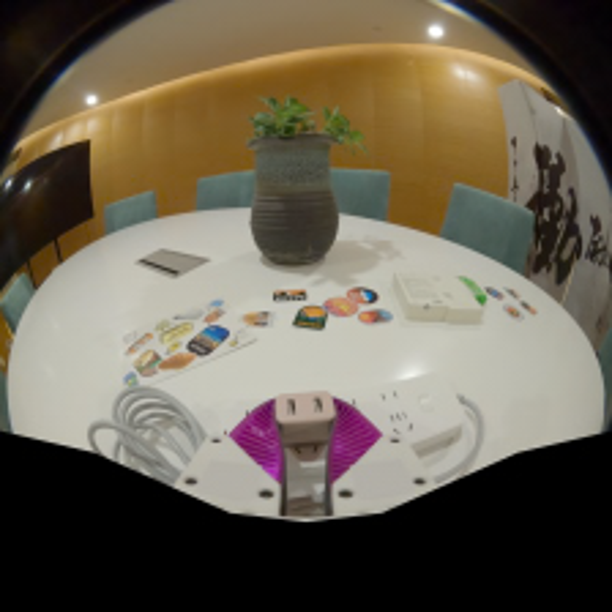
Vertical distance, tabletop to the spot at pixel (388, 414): 1.2 inches
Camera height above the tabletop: 8.4 inches
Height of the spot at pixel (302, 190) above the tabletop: 6.6 inches
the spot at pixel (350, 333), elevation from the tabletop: 0.0 inches
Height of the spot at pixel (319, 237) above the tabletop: 2.8 inches
